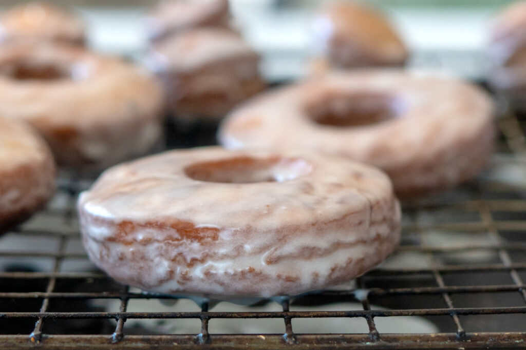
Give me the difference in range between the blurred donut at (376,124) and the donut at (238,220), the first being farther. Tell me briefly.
Estimated 12.6 cm.
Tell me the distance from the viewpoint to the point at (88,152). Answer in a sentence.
It's roughly 35.1 cm from the lens.
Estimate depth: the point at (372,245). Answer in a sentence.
Its depth is about 26.1 cm.
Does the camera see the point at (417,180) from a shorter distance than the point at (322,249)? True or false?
False.
